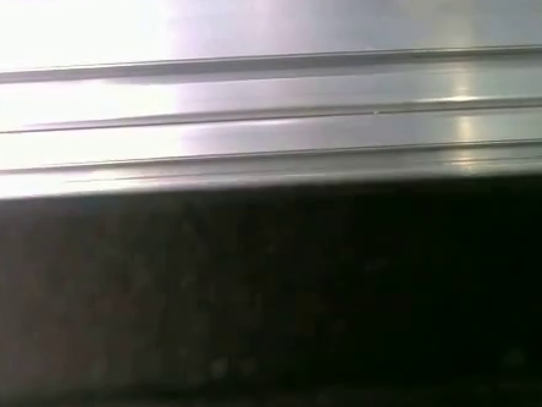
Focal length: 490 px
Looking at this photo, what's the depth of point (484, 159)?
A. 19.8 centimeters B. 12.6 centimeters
A. 19.8 centimeters
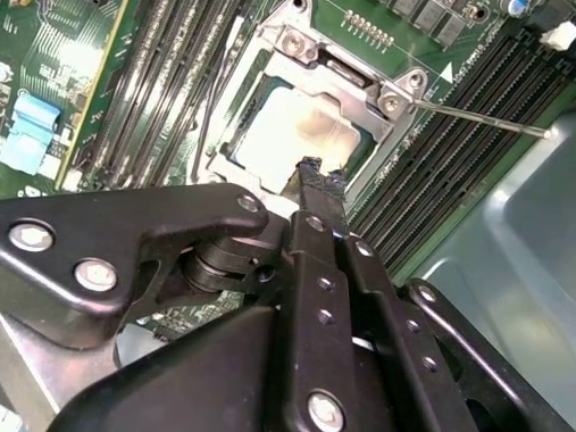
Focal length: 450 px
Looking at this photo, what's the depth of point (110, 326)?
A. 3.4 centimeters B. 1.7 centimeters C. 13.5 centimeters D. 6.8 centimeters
D. 6.8 centimeters
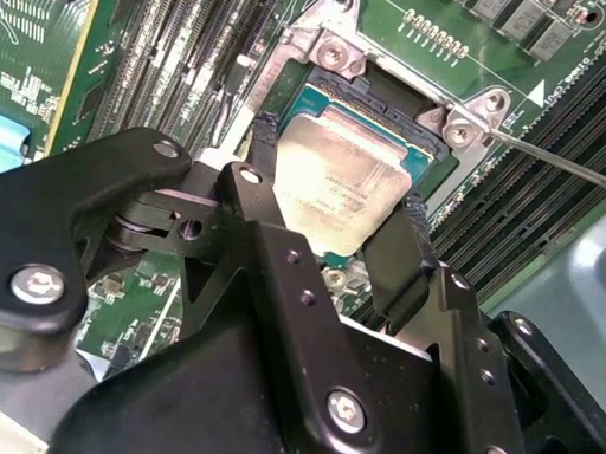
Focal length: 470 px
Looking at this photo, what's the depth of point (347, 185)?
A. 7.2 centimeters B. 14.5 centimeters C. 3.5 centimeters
B. 14.5 centimeters
